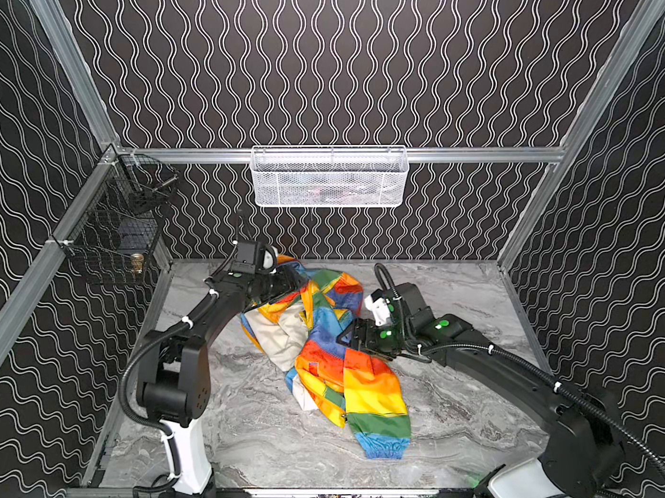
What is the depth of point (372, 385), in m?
0.896
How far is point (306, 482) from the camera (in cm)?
79.6
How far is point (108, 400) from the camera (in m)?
0.938
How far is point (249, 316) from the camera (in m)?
1.036
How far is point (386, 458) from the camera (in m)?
0.816
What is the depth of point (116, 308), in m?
0.968
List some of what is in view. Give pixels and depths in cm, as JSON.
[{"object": "brass object in basket", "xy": [137, 258], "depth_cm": 82.0}]
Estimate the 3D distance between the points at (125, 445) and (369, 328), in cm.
64.5
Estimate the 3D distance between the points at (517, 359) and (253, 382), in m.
0.647
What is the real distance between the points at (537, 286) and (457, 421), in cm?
51.4
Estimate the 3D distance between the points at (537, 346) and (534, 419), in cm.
69.3
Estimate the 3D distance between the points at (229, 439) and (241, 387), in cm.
13.4
